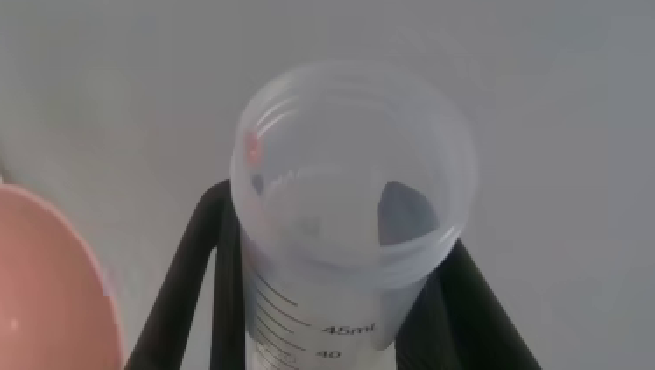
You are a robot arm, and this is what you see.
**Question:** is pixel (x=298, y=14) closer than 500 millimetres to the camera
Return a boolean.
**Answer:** True

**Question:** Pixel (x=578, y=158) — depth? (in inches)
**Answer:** 11.6 inches

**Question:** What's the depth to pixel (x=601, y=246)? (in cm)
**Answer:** 31.3 centimetres

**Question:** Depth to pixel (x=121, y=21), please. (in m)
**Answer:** 0.275 metres

